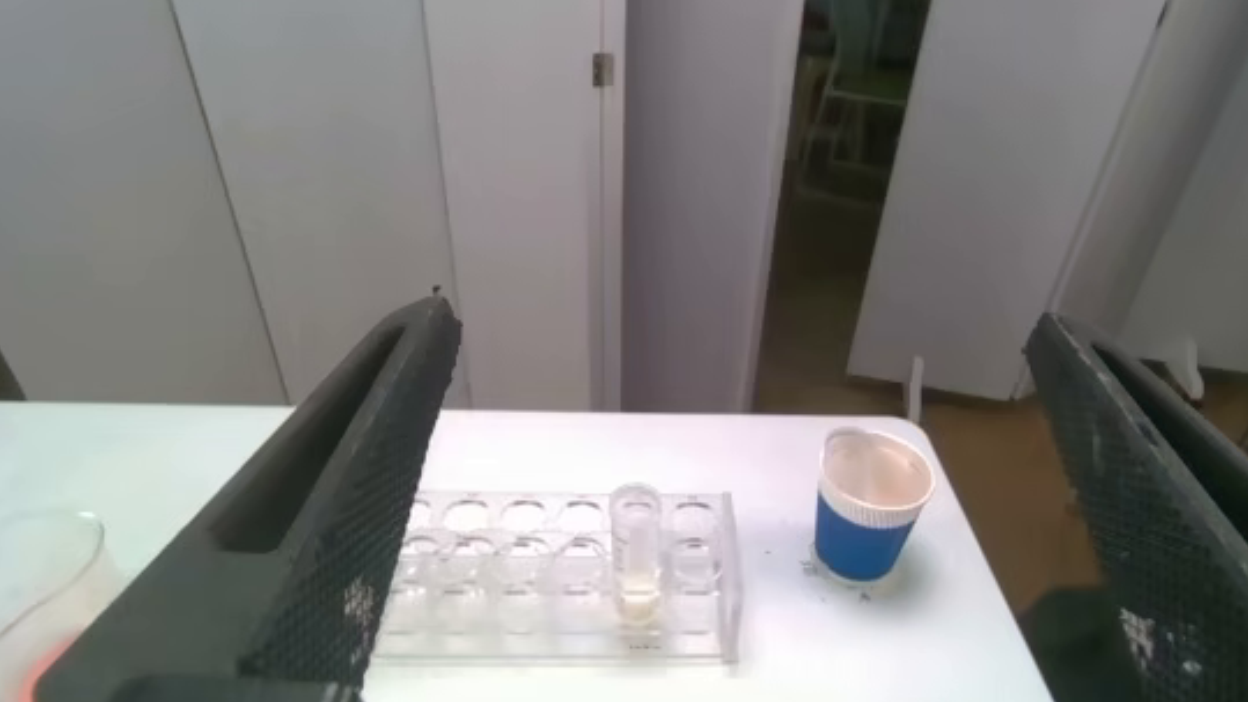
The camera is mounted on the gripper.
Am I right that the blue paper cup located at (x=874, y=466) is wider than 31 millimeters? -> yes
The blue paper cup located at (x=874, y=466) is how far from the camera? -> 51.6 centimeters
